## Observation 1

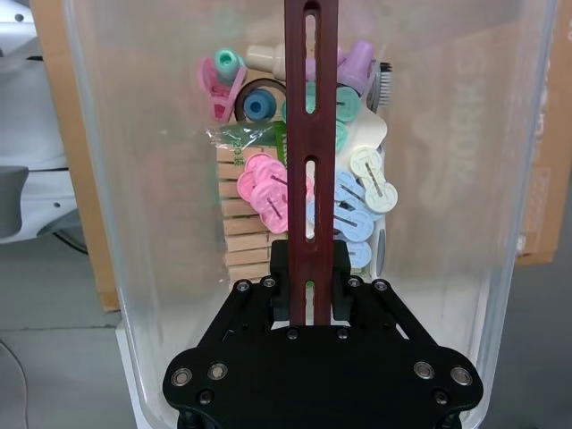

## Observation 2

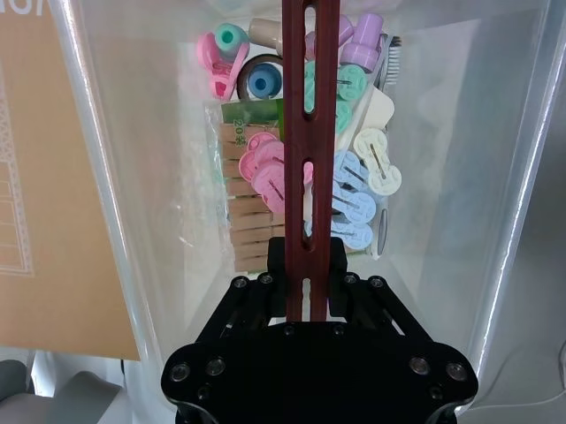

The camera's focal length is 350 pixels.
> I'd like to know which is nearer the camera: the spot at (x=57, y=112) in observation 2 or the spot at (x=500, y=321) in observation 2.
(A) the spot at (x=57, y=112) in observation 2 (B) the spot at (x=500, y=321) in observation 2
A
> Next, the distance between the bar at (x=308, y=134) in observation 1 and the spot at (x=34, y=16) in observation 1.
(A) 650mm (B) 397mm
B
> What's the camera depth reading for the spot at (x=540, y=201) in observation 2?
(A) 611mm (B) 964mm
B
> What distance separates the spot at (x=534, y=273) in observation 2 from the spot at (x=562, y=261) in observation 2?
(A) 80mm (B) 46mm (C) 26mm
A
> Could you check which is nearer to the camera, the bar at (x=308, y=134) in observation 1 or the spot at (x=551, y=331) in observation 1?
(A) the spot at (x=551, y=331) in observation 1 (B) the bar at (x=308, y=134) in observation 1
B
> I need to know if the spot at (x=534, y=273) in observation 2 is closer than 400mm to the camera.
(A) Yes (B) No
B
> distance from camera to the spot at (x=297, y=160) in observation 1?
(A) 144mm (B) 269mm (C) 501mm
A
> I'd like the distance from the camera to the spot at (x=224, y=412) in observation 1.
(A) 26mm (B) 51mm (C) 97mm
C
